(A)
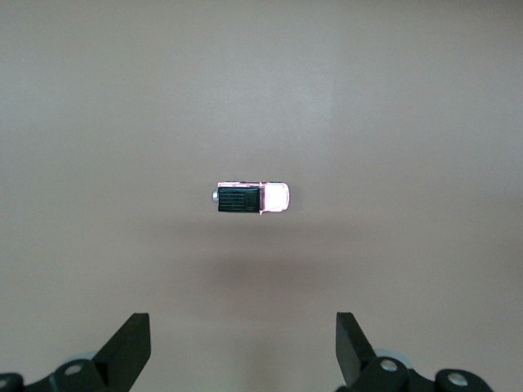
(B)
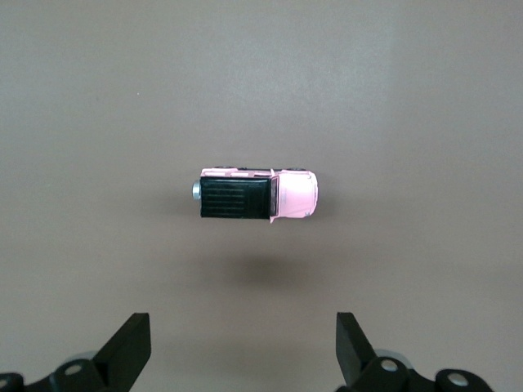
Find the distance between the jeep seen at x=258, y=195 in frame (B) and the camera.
The camera is 31.5 centimetres from the jeep seen at x=258, y=195 in frame (B).
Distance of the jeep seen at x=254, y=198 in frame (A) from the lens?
That's 53.4 centimetres.
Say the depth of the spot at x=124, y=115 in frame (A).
The camera is 56.8 centimetres from the spot at x=124, y=115 in frame (A).
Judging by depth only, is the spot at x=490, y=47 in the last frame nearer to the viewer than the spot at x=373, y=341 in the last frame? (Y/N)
Y
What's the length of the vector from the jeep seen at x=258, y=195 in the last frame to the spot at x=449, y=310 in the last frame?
27.8 centimetres or so.
